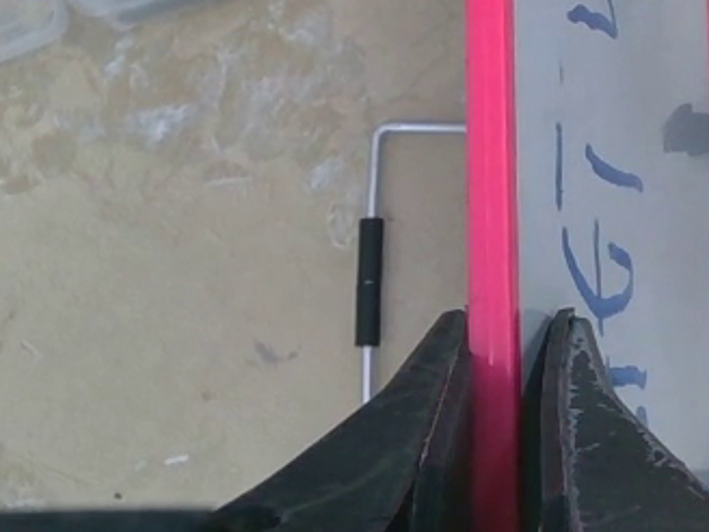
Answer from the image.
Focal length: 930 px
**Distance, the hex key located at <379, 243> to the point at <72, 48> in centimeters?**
15.5 centimetres

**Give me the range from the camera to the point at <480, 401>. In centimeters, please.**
12.1 centimetres

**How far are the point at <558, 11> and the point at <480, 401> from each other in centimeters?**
7.1 centimetres

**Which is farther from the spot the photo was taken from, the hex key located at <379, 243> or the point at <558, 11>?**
the hex key located at <379, 243>

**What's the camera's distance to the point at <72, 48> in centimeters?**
42.1 centimetres

